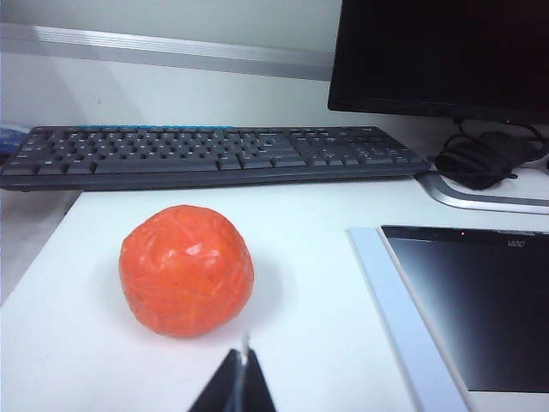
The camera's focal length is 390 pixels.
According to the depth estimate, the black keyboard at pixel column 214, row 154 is 0.414 metres from the camera.
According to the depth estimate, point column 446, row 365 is 0.228 metres from the camera.
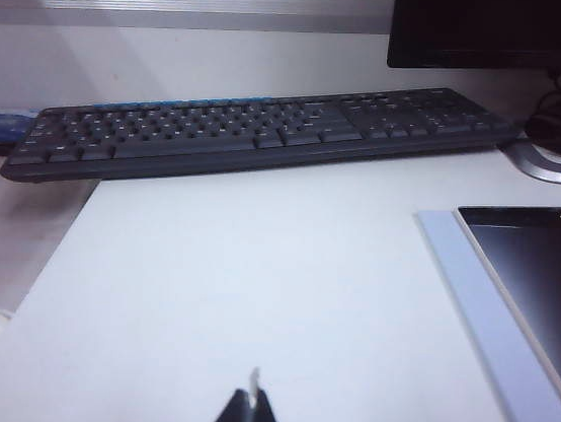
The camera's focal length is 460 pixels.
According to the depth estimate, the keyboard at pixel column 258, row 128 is 0.415 metres from the camera.
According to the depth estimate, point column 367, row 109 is 0.458 metres from the camera.
